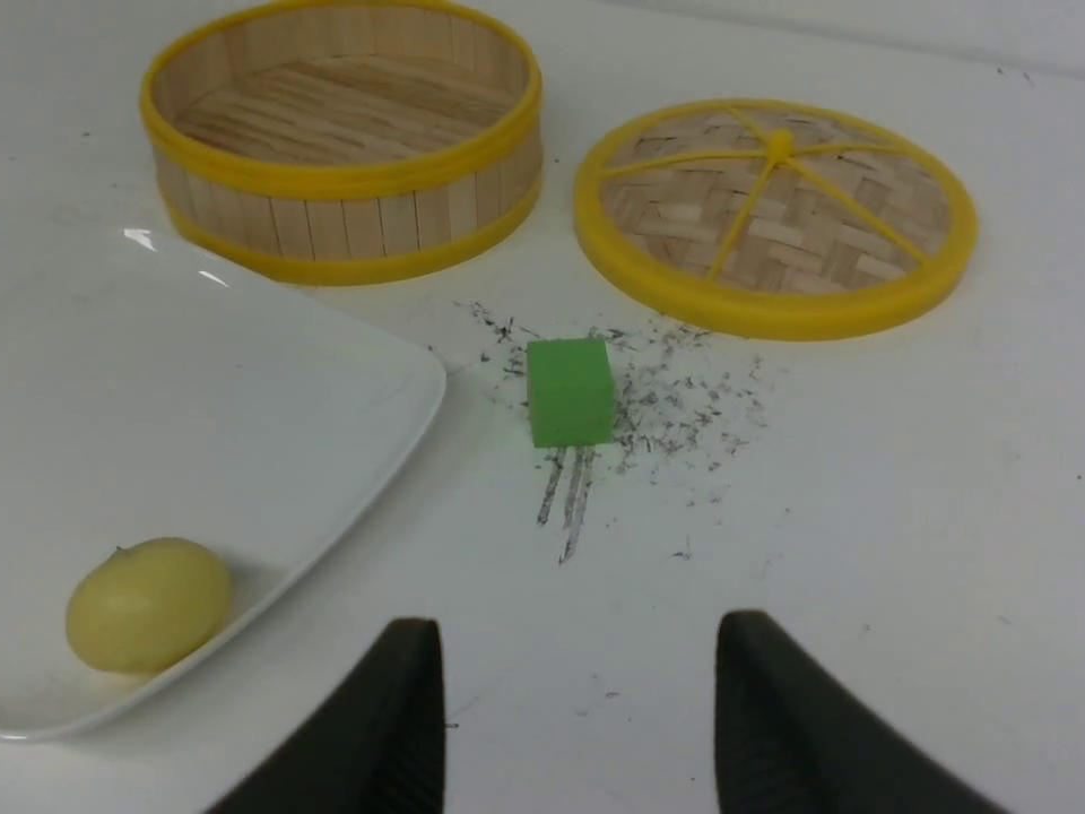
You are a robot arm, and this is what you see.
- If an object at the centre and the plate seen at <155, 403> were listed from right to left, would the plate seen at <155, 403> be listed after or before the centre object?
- after
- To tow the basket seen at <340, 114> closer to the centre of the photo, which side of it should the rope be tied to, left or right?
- right
